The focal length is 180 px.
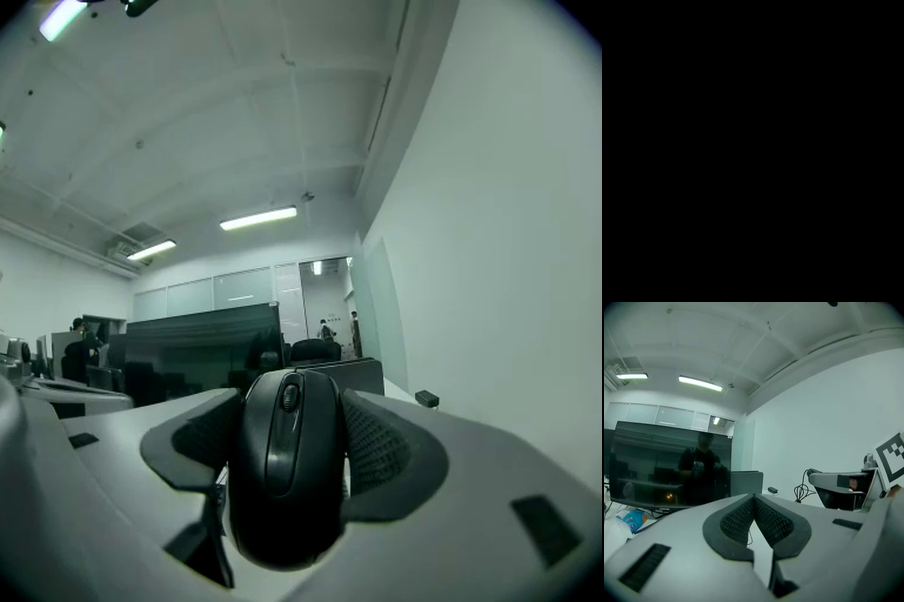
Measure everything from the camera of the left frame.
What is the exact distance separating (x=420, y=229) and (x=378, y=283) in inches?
42.58

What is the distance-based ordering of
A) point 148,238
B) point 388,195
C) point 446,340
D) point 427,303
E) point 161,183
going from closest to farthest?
1. point 446,340
2. point 427,303
3. point 388,195
4. point 161,183
5. point 148,238

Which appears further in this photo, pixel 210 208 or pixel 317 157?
pixel 210 208

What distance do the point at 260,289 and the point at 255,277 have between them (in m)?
0.260

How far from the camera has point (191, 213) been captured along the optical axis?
337.6 centimetres

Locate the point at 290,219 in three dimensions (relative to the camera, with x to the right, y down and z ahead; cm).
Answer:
(-21.2, -185.9, 382.0)

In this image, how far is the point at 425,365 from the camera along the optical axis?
1.689m

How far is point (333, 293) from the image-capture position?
3.678m

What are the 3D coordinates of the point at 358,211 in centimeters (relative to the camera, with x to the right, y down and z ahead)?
(132.7, -203.2, 377.1)

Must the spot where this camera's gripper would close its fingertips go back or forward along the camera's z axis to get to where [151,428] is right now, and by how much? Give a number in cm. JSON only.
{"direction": "back", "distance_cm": 5.6}

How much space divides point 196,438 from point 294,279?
3583 millimetres

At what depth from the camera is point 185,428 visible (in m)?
0.058

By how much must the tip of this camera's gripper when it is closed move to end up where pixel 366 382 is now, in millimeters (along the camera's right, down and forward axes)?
(218, 198, 403)

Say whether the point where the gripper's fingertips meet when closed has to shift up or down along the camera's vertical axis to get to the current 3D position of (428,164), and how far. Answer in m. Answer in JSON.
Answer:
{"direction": "up", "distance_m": 1.272}

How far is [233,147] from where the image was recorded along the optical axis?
7.332 feet

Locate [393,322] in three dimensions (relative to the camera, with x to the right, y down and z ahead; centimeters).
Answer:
(131.0, 30.6, 238.0)

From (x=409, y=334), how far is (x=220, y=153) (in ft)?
12.861

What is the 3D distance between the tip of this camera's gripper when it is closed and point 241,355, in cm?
43.3

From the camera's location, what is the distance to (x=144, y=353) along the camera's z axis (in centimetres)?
52.8

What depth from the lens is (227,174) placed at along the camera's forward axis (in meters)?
2.670

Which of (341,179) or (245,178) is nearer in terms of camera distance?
(245,178)

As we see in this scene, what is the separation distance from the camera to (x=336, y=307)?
143.20 inches

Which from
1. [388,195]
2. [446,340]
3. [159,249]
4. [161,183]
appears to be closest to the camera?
[446,340]

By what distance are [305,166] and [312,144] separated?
74.1 centimetres

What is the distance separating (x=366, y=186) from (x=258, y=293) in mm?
3211

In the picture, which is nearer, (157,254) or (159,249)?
(159,249)

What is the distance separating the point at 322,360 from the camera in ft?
4.973
